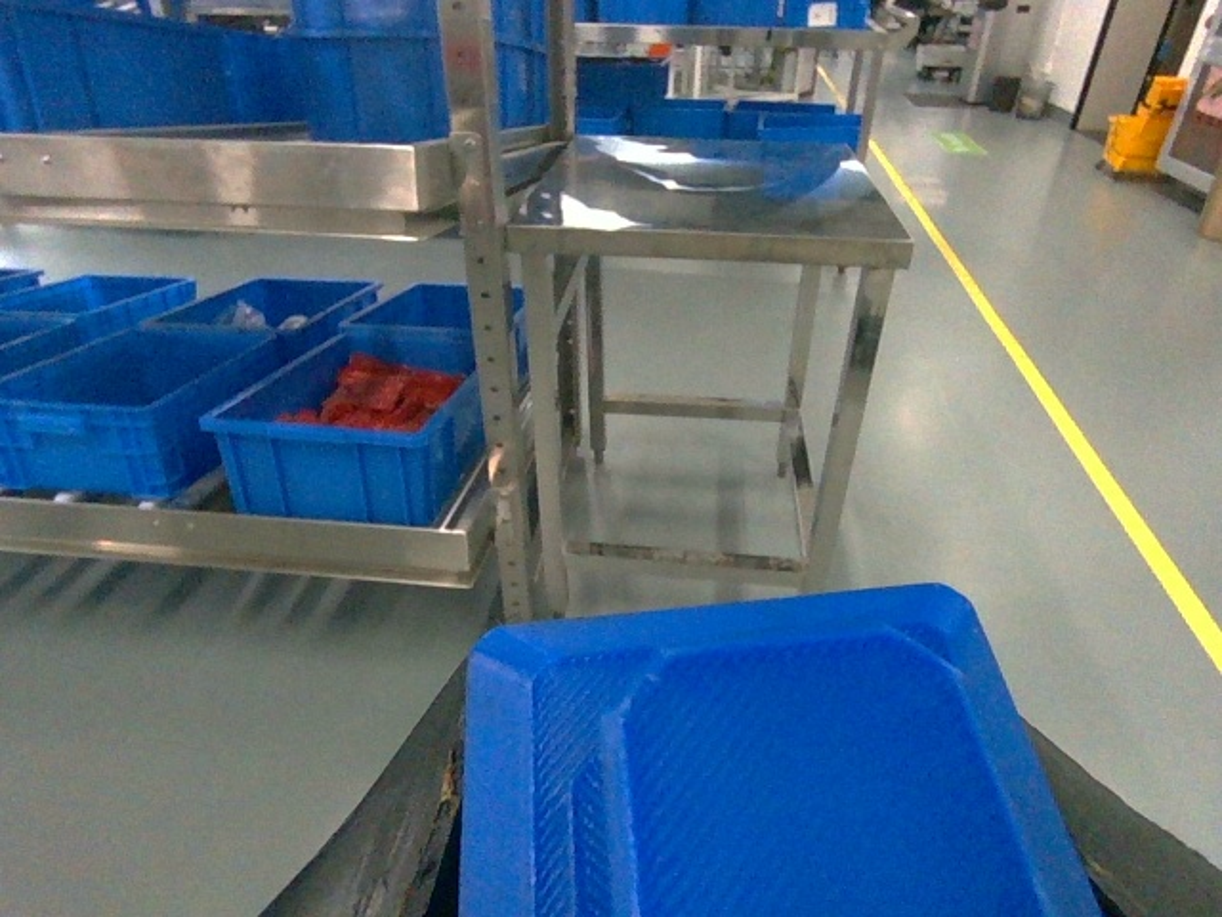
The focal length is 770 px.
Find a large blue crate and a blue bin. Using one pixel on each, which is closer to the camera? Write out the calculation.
Large blue crate: at (821, 753), depth ≈ 6.4 cm
Blue bin: at (291, 469), depth ≈ 115.7 cm
Depths: 6.4 < 115.7
Closer: large blue crate
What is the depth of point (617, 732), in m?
0.06
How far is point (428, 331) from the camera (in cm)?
152.5
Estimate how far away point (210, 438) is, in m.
1.33
